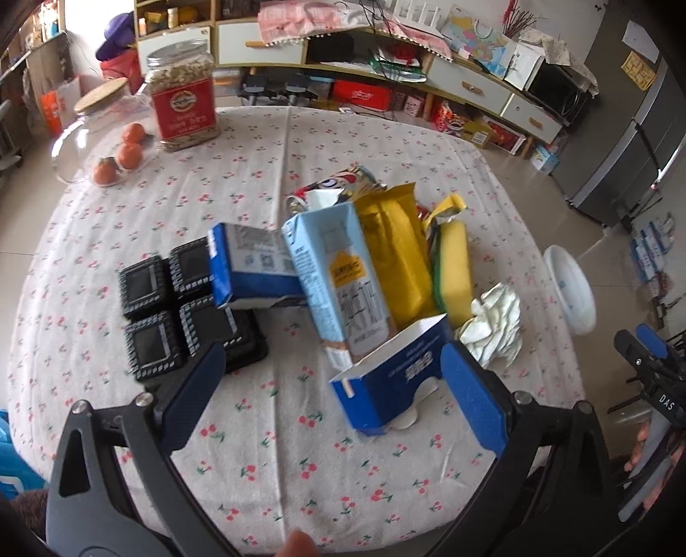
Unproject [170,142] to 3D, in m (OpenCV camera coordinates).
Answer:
(-0.225, -0.177, 0.287)

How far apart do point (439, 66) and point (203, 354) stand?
4.306 feet

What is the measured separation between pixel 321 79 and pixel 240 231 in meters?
1.135

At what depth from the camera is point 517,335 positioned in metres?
0.190

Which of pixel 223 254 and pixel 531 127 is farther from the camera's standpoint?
pixel 531 127

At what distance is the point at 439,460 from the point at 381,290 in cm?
16.4

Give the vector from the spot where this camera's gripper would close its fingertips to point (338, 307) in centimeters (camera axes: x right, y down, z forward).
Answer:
(0.5, -0.9, 4.4)

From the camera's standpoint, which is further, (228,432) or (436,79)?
(436,79)

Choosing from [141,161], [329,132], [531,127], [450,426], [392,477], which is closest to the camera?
[392,477]

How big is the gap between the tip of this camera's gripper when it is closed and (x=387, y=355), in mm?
58

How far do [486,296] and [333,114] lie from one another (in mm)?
378

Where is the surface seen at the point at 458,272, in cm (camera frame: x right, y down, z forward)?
(10.4, 0.3, 20.0)

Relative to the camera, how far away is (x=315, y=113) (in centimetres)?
39.1

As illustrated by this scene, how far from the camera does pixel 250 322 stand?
0.187 meters

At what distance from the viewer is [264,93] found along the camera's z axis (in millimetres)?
897

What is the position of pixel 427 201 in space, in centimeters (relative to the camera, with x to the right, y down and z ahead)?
(12.6, -9.0, 32.7)

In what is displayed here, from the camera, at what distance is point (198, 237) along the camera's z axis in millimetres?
240

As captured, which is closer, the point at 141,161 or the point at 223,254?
the point at 223,254

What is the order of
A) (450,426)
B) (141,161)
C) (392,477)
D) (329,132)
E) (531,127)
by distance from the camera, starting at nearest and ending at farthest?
1. (392,477)
2. (450,426)
3. (141,161)
4. (329,132)
5. (531,127)

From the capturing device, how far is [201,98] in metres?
0.257

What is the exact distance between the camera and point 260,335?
0.203 m

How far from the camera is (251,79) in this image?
0.880 m

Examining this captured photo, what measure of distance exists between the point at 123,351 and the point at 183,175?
220 mm

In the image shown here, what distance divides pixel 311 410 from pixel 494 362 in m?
0.191

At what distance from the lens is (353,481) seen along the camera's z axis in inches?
6.15

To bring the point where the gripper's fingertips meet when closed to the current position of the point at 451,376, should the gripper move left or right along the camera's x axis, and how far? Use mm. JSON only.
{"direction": "right", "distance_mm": 50}

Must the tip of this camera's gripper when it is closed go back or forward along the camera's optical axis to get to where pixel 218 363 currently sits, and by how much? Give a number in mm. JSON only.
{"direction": "back", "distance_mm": 31}
